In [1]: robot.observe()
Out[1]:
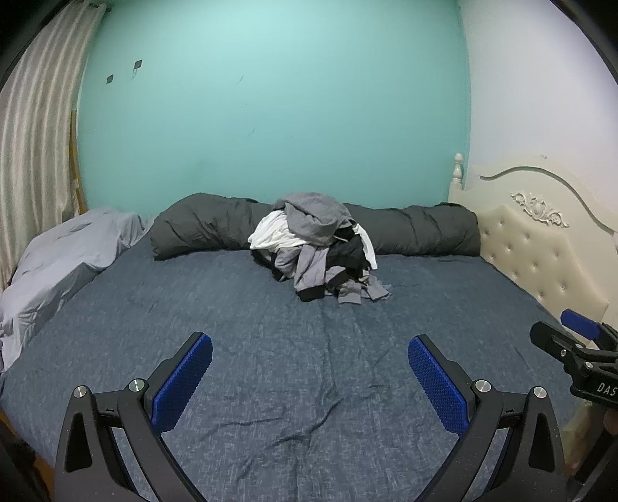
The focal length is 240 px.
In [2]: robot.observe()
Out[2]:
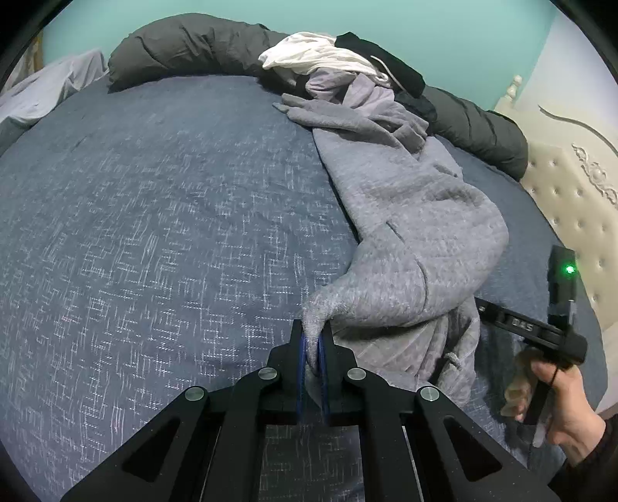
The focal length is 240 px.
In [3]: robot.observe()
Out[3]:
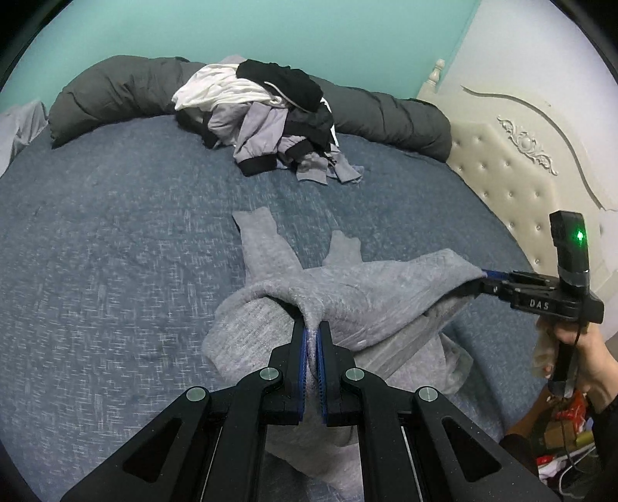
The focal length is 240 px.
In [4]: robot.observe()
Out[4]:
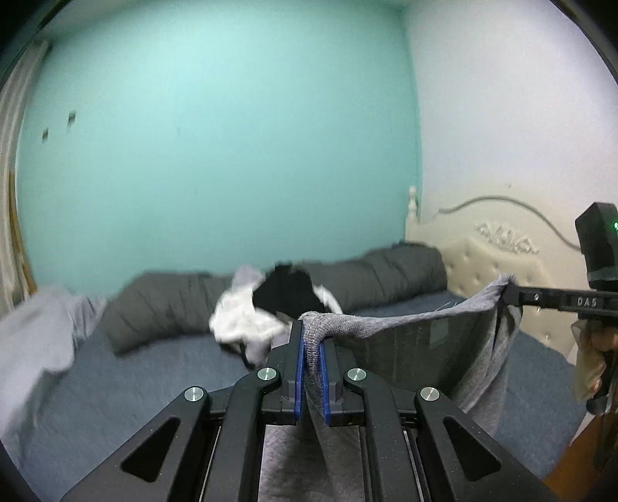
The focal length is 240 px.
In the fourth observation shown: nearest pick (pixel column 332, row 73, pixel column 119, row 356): pixel column 119, row 356
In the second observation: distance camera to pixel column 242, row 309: 174 mm
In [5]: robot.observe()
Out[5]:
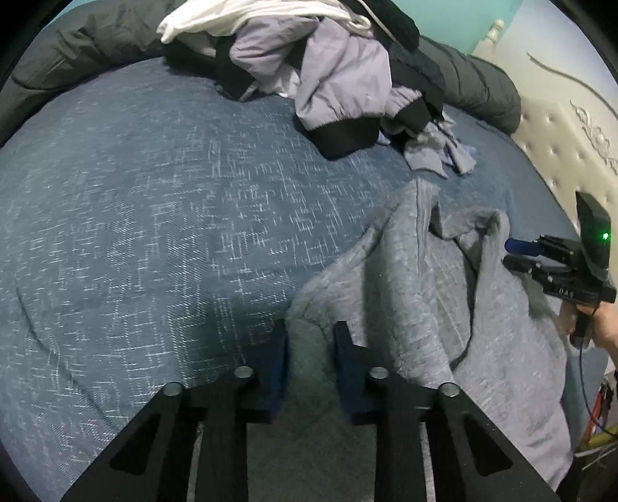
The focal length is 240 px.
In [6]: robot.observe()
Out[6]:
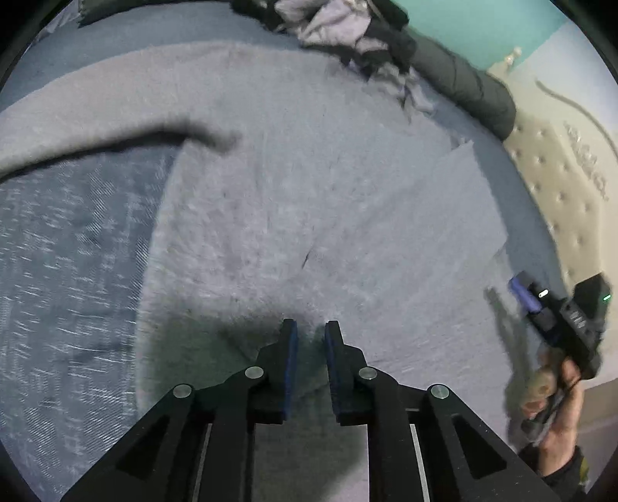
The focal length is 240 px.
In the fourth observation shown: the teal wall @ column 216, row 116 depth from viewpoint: 905 mm
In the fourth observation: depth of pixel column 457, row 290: 1088 mm
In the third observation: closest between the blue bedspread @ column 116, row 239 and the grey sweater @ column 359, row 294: the grey sweater
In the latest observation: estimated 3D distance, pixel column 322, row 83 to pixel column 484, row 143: 735 mm
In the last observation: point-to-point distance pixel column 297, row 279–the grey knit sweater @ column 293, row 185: 67 mm
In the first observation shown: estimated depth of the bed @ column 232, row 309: 700 mm
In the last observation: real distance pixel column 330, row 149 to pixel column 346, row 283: 118 mm
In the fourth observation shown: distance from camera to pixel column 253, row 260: 1191 mm
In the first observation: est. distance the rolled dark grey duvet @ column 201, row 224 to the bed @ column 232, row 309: 452 mm
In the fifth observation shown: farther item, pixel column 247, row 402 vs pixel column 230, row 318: pixel column 230, row 318
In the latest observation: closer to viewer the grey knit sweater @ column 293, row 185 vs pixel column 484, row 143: the grey knit sweater @ column 293, row 185
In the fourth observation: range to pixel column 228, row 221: 1094 mm
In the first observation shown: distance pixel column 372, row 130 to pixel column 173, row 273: 1206 mm
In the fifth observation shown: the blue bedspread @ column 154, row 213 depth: 141 mm
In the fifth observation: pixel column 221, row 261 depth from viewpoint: 142 mm
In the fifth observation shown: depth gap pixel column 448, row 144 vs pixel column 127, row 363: 199 mm
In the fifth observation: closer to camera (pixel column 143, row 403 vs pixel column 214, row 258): pixel column 143, row 403
